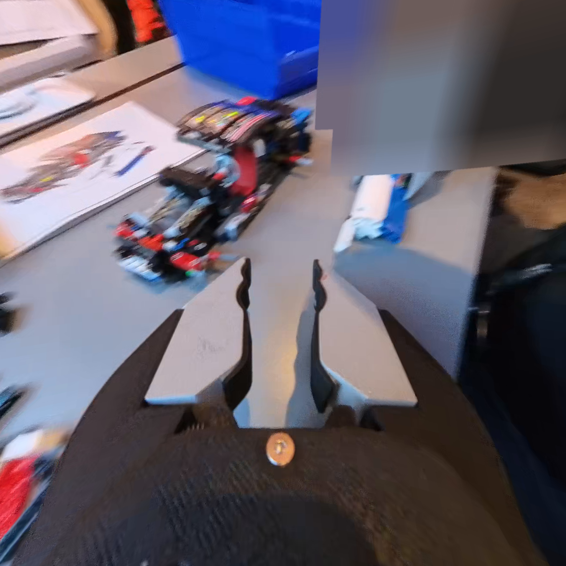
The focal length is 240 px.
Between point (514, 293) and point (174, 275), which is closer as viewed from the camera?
point (174, 275)

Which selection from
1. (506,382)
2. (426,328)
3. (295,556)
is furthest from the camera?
(506,382)

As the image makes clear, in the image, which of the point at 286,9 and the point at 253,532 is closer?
the point at 253,532

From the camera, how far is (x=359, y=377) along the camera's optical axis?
0.224 feet

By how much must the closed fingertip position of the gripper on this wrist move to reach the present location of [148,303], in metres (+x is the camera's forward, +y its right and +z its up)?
(0.042, -0.110, -0.032)

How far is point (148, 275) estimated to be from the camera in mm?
185

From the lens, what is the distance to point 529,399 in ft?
0.703

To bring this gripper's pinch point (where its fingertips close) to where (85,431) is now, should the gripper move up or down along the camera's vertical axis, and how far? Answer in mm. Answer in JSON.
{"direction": "down", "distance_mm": 50}

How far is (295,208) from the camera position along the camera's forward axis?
0.834ft

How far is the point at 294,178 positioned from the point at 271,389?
232 millimetres

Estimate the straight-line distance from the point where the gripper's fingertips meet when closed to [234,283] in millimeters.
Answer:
52

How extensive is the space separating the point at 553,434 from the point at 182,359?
0.991ft

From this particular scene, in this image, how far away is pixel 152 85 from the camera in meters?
0.434

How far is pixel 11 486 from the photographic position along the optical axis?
126 mm

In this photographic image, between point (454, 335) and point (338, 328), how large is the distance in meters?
0.146

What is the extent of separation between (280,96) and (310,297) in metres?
0.378

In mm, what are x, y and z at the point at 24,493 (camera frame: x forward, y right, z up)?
(126, -137, -111)

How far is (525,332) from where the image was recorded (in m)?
0.222

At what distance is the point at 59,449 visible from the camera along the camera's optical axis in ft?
0.459

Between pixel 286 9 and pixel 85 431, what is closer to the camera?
pixel 85 431

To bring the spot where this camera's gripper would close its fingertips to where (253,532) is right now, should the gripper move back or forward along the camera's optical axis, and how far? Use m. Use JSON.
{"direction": "back", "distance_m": 0.113}

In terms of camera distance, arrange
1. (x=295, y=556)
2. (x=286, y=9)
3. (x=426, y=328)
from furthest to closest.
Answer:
(x=286, y=9) → (x=426, y=328) → (x=295, y=556)

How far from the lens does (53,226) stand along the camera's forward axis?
0.235 meters

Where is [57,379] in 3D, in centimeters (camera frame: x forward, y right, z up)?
(16.3, -15.4, -6.6)

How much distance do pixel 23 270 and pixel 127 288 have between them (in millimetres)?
102

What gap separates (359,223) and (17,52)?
1.543 ft

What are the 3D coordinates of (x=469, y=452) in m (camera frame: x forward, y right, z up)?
(0.053, 0.041, -0.038)
